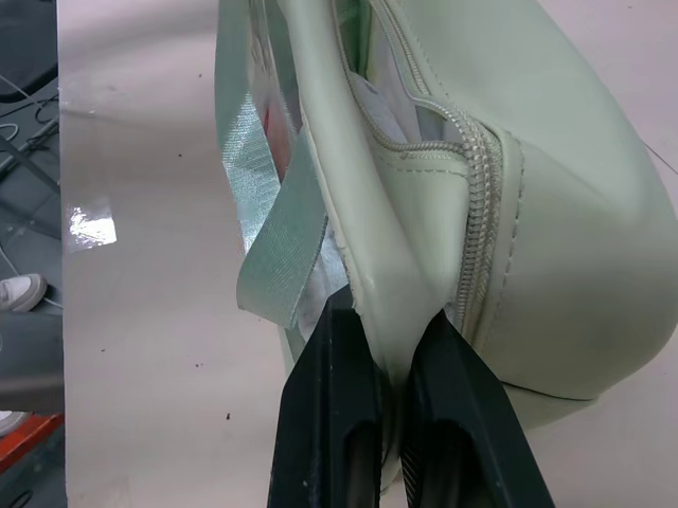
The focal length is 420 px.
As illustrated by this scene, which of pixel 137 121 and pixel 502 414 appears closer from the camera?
pixel 502 414

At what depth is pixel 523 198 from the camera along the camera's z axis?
7.9 centimetres

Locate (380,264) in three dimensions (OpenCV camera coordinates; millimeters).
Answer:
(7, 2, 64)

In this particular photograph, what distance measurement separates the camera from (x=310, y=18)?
0.08 metres

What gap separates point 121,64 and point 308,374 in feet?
1.21

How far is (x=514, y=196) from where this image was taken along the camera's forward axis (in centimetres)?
7.8

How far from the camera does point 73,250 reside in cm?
24.0

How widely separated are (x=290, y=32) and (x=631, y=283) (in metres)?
0.09

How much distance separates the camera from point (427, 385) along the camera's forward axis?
2.43 inches

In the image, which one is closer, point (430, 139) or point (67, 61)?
point (430, 139)

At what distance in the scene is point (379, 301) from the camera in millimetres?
63

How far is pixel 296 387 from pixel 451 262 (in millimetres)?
35

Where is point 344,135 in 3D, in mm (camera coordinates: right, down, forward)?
(2, -20, 72)

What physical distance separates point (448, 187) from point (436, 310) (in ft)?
0.07

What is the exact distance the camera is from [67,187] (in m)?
0.27

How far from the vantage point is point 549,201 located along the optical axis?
0.266 feet

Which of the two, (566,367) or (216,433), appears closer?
(566,367)

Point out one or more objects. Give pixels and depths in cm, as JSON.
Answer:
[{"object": "webbing strap", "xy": [281, 243], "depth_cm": 11.3}]
